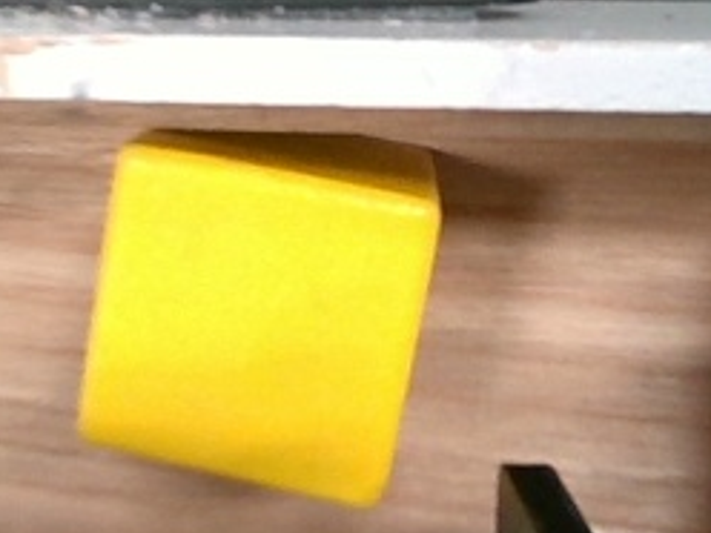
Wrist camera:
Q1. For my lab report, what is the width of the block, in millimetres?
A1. Somewhere near 49 millimeters.

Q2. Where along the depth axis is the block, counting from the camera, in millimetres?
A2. I'd say 168 millimeters.

